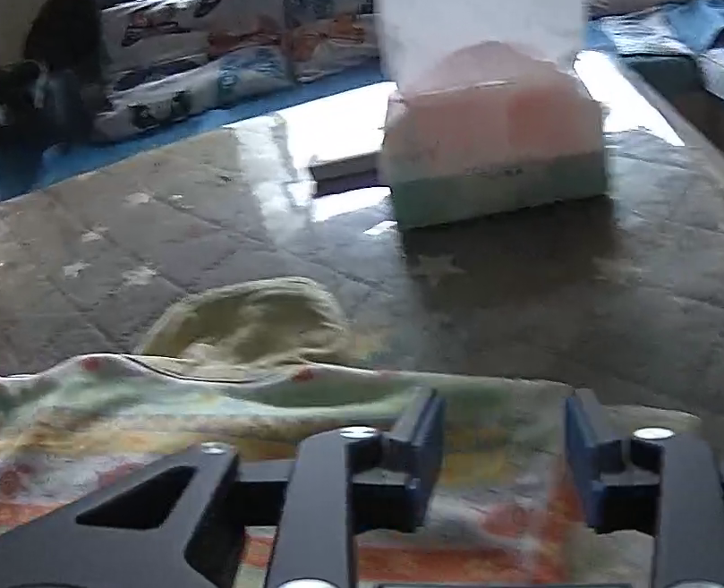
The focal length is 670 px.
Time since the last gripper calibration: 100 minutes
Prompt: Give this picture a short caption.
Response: An open gripper reaches over a colourful cloth on a star-patterned surface.

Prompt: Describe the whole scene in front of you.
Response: A dark two-fingered gripper is held open over a colourful striped cloth on a table with a star-patterned, quilted-looking surface. Behind the cloth are a crumpled yellowish-green piece of fabric and a pink, white and green package with a pale sheet sticking up from it. Printed plastic packages and something blue can be seen in the background.

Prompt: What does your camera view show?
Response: It shows your open gripper above a multicoloured cloth, with a yellowish-green fabric piece and a pink and green package further back.

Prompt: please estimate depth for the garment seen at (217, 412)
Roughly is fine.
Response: 10 inches

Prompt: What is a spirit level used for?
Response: A spirit level is used to check whether a surface is perfectly horizontal or vertical.

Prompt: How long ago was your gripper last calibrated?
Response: It was last calibrated 100 minutes ago.

